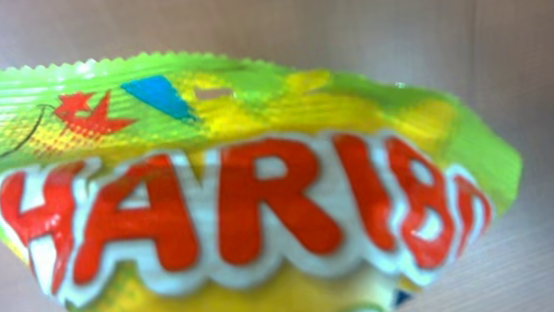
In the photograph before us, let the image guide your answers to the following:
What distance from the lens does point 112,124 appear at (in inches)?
6.30

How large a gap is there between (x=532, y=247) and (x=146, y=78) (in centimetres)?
33.1

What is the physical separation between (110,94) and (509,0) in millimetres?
258

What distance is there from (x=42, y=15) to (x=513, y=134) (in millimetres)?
314

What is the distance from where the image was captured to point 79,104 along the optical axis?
160 mm

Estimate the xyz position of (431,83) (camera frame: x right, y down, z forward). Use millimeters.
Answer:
(104, -49, 216)

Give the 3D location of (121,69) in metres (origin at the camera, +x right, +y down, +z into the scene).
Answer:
(-0.084, -0.046, 0.167)

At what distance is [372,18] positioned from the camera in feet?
0.643

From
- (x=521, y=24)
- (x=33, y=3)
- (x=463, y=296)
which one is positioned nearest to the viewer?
(x=33, y=3)

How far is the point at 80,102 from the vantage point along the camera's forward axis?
161 mm

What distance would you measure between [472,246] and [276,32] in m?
0.227

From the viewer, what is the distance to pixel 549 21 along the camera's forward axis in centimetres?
22.7

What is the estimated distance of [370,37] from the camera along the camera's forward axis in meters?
0.198

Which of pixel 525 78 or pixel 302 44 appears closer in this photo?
pixel 302 44

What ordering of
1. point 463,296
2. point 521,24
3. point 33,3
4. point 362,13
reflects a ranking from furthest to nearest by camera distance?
point 463,296 > point 521,24 > point 362,13 > point 33,3

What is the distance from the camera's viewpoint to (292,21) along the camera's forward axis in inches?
7.28

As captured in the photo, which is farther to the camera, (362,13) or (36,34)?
(362,13)

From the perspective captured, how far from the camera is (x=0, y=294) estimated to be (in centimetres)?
18.2

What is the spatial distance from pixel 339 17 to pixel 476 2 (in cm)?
9.6

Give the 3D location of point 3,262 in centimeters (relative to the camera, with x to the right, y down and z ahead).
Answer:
(-16.1, 6.3, 17.8)

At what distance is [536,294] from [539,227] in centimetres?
6.9

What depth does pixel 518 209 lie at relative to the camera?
0.262 meters
